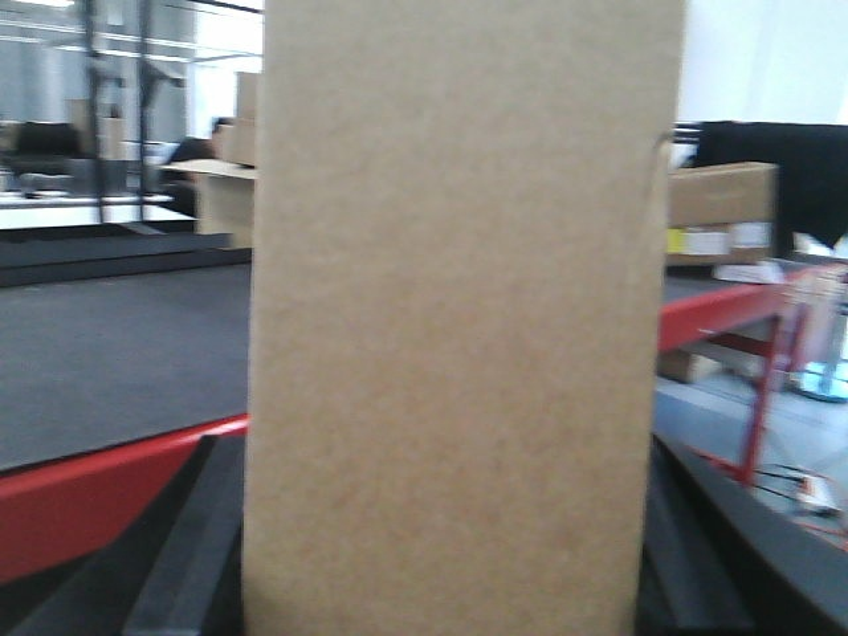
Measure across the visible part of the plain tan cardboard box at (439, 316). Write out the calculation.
Physical span: about 4.8 cm
Edges: (252, 309), (656, 325)
Apparent span = sqrt((656 - 252)^2 + (325 - 309)^2) = 404 px
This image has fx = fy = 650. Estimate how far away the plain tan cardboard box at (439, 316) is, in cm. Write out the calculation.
Depth = focal length * physical span / apparent span = 650 * 4.8 / 404 = 7.7 cm
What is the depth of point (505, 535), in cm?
7.7
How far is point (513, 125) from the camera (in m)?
0.071
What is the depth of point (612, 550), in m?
0.078
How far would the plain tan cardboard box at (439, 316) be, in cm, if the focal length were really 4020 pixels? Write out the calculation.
Depth = focal length * physical span / apparent span = 4020 * 4.8 / 404 = 47.8 cm
